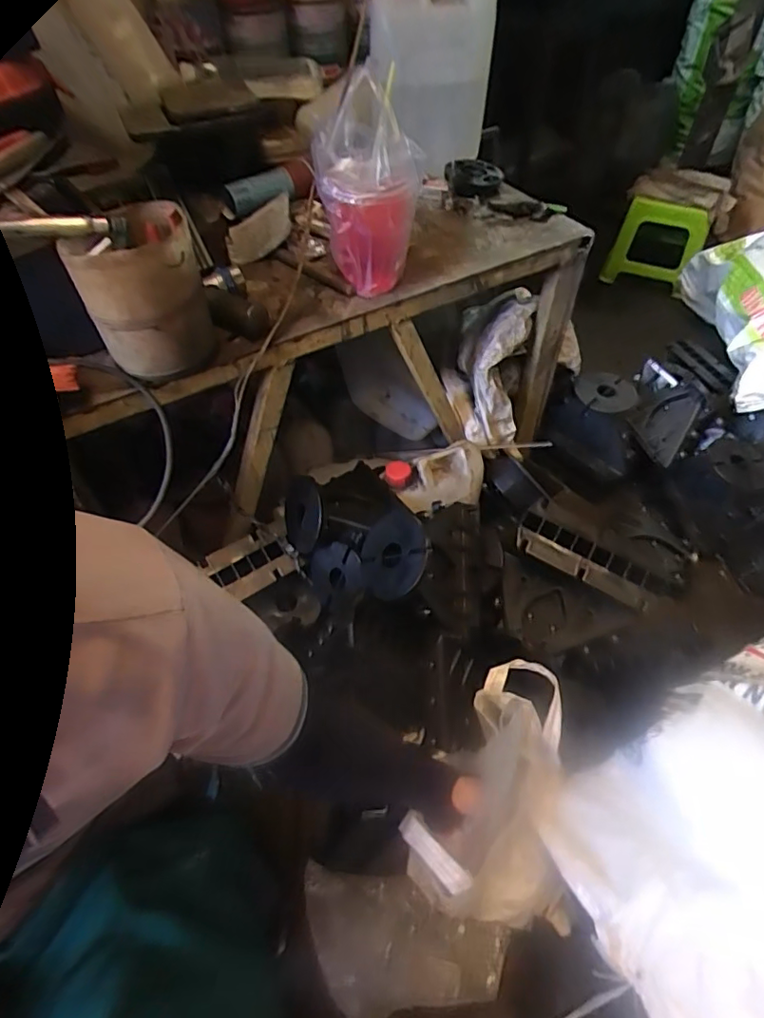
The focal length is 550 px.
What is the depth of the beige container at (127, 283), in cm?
62.2
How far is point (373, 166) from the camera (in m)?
0.63
